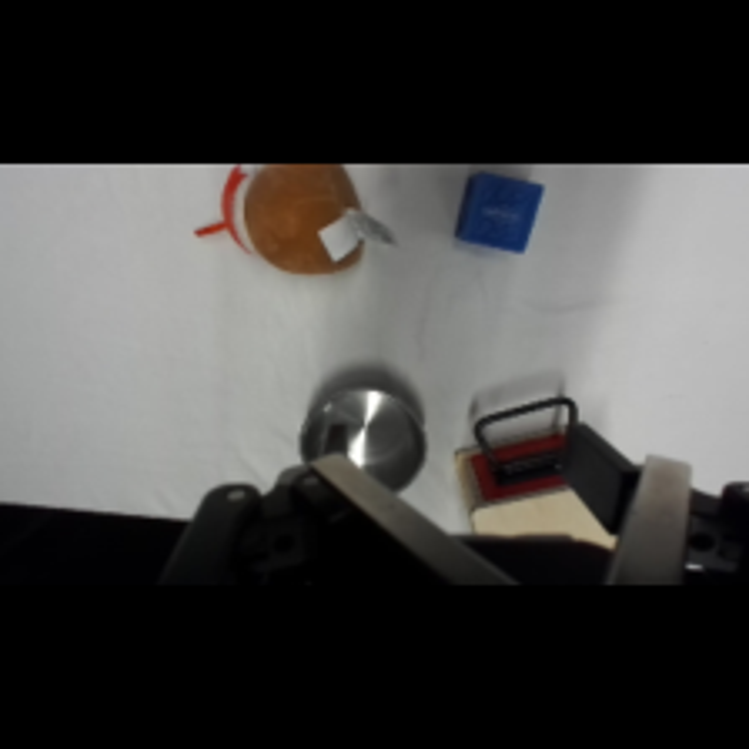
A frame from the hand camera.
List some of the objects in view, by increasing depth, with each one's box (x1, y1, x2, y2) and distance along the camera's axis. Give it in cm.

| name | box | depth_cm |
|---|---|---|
| brown round lid | [244, 164, 361, 274] | 32.0 |
| blue box | [458, 174, 545, 254] | 33.7 |
| light wooden board | [471, 492, 615, 548] | 40.5 |
| shiny metal bowl | [301, 388, 428, 492] | 45.3 |

